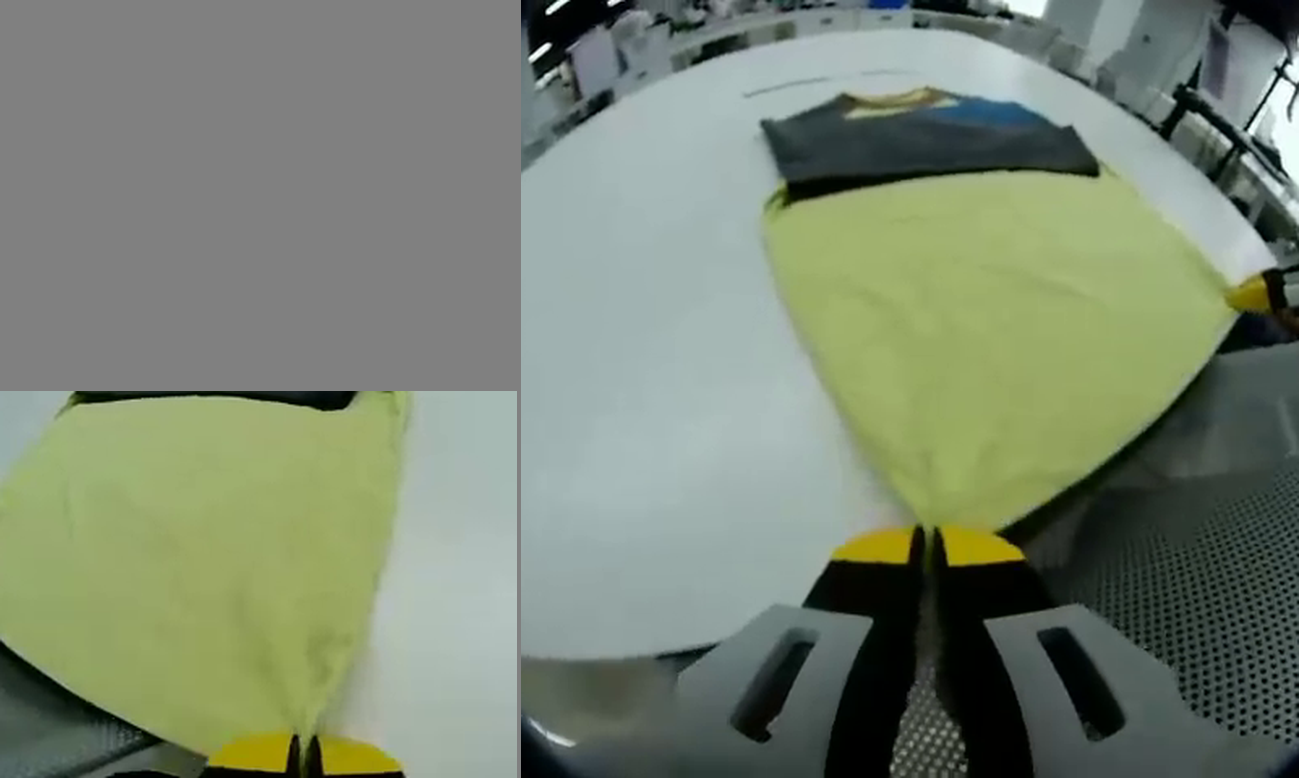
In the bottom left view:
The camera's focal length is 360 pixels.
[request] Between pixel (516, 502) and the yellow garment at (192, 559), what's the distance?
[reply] 15.9 centimetres
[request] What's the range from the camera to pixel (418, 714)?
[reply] 11.3 centimetres
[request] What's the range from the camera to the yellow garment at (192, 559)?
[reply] 16.0 centimetres
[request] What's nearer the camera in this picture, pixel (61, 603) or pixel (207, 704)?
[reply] pixel (207, 704)
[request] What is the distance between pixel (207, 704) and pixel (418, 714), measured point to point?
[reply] 7.8 centimetres
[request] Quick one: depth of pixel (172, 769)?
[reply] 12.2 centimetres
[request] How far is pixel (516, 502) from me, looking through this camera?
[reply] 13.7 centimetres
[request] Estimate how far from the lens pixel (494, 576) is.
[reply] 12.6 centimetres
